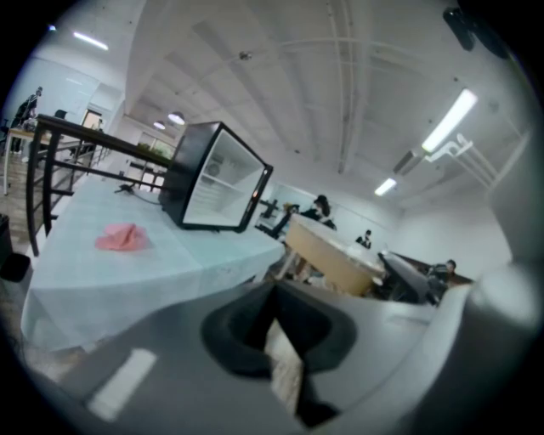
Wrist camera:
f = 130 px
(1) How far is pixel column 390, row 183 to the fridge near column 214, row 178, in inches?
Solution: about 151.9 in
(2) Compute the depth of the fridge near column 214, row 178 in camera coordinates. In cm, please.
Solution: about 54.9 cm
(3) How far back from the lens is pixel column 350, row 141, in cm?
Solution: about 259.3 cm
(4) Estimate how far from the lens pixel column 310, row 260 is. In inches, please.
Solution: about 6.4 in
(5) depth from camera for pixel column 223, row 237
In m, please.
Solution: about 0.633 m
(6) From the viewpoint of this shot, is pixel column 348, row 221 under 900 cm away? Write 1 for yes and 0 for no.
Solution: 1
